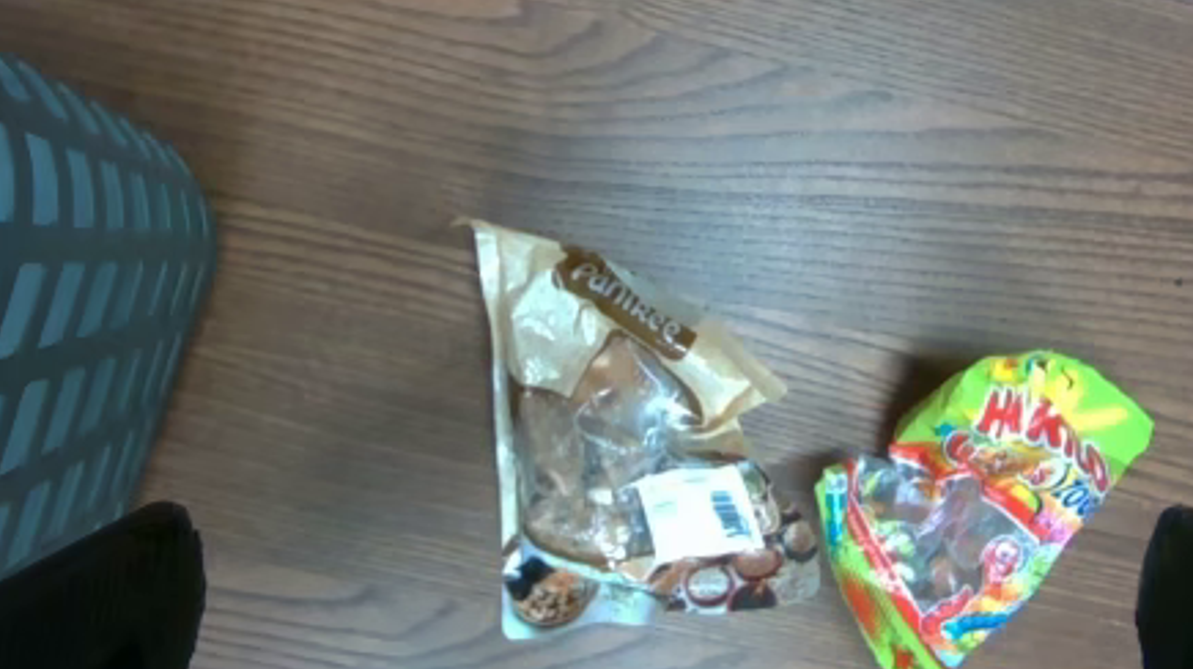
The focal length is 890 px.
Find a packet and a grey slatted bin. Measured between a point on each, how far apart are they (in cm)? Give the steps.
Packet: at (950, 516), depth ≈ 40.1 cm
Grey slatted bin: at (1, 250), depth ≈ 21.6 cm
Gap in the image plane ≈ 31.7 cm
Depth gap = 40.1 − 21.6 = 18.5 cm
Total distance = √(gap in the image plane² + depth gap²) = √(31.7² + 18.5²) = 36.7 cm
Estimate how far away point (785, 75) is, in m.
0.438
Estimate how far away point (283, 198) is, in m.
0.415
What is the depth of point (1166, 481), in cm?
45.4
